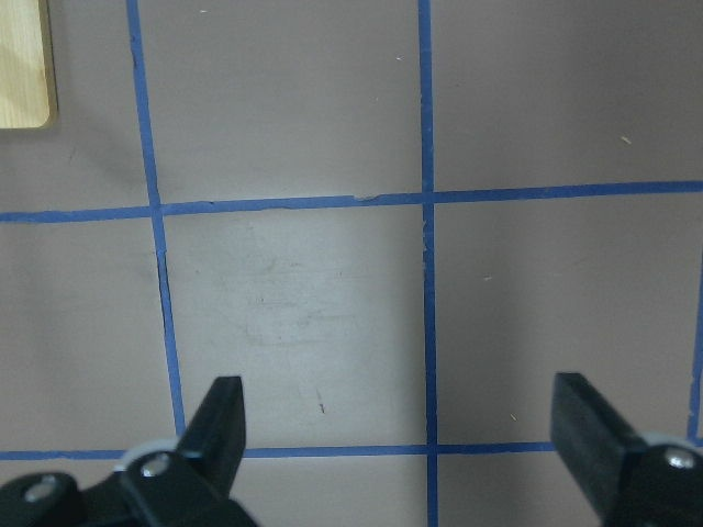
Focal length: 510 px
In camera coordinates, point (160, 181) has a depth of 44.7 centimeters.
From the viewpoint of this photo, point (102, 148) is 44.3 centimeters away.
The scene depth at point (110, 249) is 46.0 centimeters.
Point (569, 396) has a depth from the camera of 13.2 centimeters.
For point (478, 17) versus point (68, 480), closer to the camera is point (68, 480).
Measured from the camera, point (134, 163) is 44.5 centimeters away.
Point (134, 163) lies at a distance from point (102, 148) of about 3.0 centimeters.
